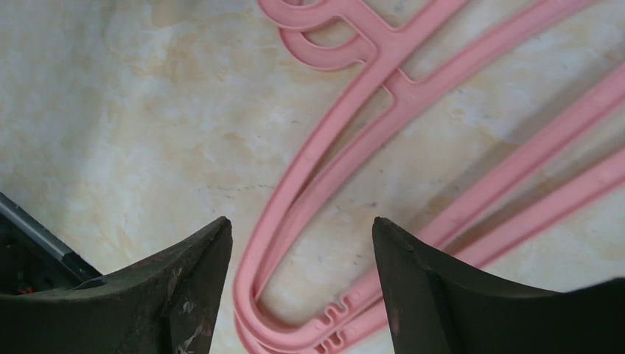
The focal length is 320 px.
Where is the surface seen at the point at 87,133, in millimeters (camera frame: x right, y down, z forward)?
(-211, -42, 295)

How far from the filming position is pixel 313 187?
0.752 feet

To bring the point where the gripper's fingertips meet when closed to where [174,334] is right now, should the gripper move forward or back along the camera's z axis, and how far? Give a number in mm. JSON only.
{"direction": "back", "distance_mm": 66}

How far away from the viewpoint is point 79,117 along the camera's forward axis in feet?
0.973

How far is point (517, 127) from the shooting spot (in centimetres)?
18.7

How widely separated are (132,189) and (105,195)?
3.3 cm

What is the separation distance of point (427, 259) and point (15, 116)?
0.420 m

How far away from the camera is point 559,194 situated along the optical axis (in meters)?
0.183

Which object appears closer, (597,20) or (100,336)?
(100,336)

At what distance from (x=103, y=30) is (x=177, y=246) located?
0.900 feet

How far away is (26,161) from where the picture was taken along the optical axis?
32.3cm

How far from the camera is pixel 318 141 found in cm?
22.5

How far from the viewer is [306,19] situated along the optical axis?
0.222 m

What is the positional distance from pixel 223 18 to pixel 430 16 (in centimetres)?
15.0

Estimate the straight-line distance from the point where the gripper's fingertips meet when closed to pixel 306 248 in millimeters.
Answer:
90

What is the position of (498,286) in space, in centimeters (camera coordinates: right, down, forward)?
(4.2, 2.5, 7.2)

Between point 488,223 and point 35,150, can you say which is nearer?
point 488,223

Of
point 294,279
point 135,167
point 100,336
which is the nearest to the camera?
point 100,336

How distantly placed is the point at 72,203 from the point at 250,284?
0.671 ft

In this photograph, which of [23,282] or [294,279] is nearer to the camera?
[294,279]

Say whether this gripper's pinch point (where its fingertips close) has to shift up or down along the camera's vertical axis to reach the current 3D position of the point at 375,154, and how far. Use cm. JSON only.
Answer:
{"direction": "up", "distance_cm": 3.7}

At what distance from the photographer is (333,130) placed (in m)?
0.222

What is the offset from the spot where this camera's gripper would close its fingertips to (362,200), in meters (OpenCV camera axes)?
(0.038, -0.006, 0.070)

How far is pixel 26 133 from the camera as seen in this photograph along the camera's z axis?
0.321m

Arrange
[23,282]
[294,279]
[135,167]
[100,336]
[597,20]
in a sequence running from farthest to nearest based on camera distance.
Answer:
[23,282] > [135,167] > [294,279] > [597,20] > [100,336]

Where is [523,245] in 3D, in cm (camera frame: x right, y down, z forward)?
(12.7, 4.0, 19.0)

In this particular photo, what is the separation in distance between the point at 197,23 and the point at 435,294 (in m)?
0.259
